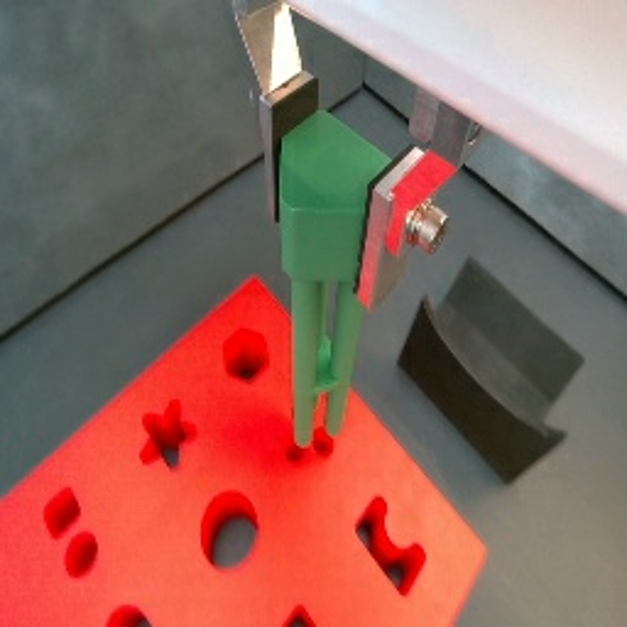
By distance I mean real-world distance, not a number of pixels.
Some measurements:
The distance from the point at (385,126) to the point at (356,375) is 29 cm.
By my estimate, the point at (493,285) is 36 cm from the camera.
The range from the camera to the point at (385,126) is 51 cm.
The camera sees the point at (62,358) at a depth of 34 cm.
From where the picture was taken, the point at (510,300) is about 35 cm away.
The point at (101,544) has a depth from the camera of 23 cm.
The depth of the point at (356,375) is 35 cm.
